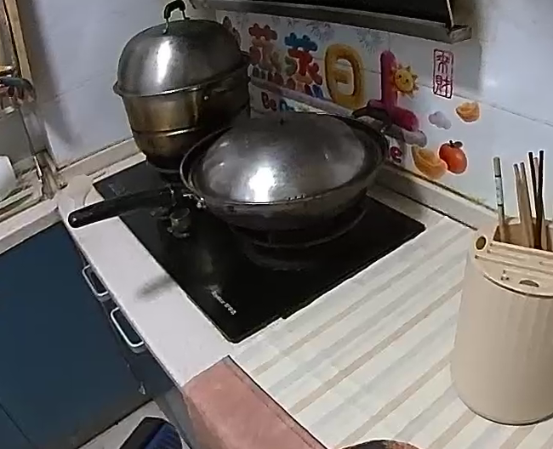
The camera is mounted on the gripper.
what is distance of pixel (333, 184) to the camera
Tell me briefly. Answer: That's 29.9 in.
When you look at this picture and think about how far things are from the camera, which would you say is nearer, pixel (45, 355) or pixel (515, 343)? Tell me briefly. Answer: Pretty sure it's pixel (515, 343).
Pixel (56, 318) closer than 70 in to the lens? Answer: yes
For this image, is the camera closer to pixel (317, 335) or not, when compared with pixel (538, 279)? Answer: no
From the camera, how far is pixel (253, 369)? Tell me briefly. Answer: About 26.6 in from the camera.
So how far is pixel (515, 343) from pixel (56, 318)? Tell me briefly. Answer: About 45.5 in, straight-line.
